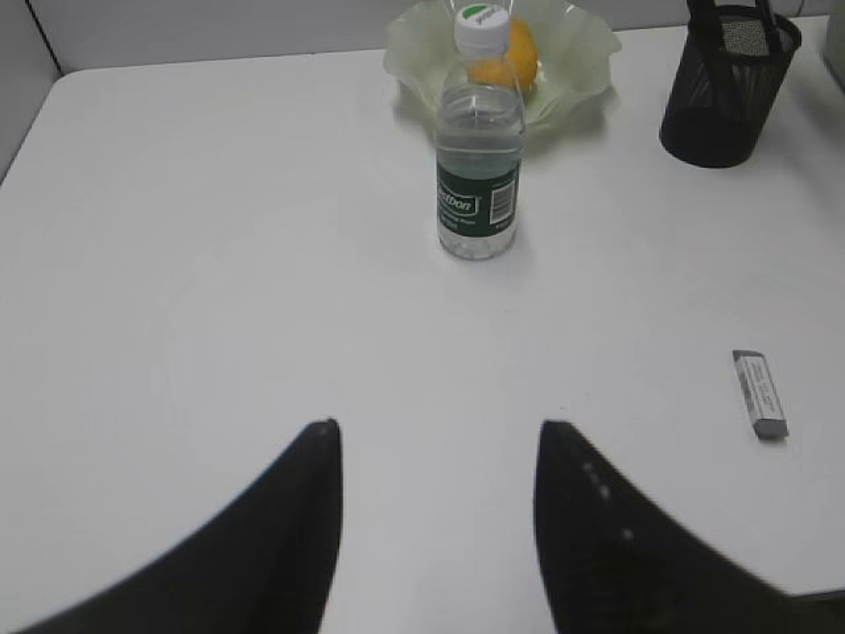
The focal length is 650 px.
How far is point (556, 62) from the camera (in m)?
0.639
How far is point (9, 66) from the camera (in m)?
0.581
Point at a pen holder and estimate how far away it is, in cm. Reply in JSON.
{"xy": [729, 79], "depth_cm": 48.9}
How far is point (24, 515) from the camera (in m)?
0.359
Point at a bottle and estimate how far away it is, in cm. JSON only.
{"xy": [479, 112], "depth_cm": 40.0}
